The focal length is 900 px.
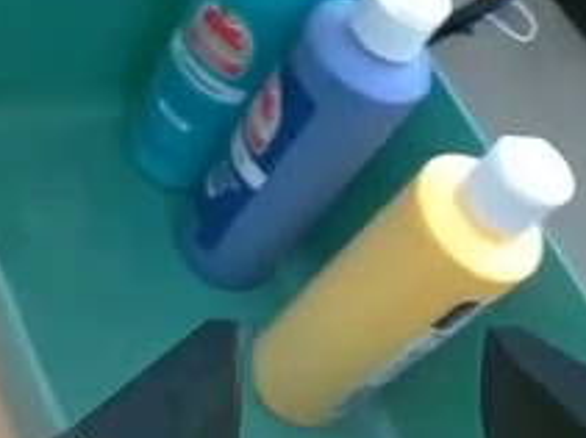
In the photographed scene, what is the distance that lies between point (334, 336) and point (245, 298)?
3.26 inches

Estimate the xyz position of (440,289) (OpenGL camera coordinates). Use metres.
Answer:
(0.048, -0.023, -0.294)

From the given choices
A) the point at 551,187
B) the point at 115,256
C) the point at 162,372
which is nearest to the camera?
the point at 162,372

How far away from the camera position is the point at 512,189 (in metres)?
0.272

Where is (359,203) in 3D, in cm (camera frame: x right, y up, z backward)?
(2.9, 0.7, -39.7)

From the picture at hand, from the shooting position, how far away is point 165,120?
39.0 cm

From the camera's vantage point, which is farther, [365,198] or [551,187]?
[365,198]

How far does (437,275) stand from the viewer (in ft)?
0.948

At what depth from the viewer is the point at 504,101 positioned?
83.09 inches

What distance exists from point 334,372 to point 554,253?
0.093 m

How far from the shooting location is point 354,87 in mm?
306

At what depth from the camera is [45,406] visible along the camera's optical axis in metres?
0.259

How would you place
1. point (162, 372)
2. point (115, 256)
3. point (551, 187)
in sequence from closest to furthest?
point (162, 372)
point (551, 187)
point (115, 256)

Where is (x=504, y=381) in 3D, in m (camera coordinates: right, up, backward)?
(0.022, -0.017, -0.096)

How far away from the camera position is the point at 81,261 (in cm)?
37.8

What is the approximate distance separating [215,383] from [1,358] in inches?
9.56

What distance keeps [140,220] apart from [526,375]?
32.7 cm

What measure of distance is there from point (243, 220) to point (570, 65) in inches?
84.55

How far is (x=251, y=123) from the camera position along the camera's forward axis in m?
0.344

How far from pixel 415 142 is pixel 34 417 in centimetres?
18.4

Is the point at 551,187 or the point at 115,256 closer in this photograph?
the point at 551,187

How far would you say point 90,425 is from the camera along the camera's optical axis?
0.075m
